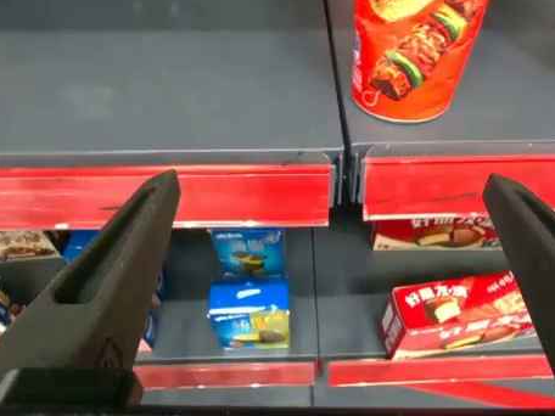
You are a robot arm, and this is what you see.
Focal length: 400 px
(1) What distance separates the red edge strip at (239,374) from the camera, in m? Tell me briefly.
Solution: Depth: 0.584 meters.
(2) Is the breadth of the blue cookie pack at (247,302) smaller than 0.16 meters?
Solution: Yes
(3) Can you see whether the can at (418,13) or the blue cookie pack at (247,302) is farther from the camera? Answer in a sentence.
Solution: The blue cookie pack is the more distant one.
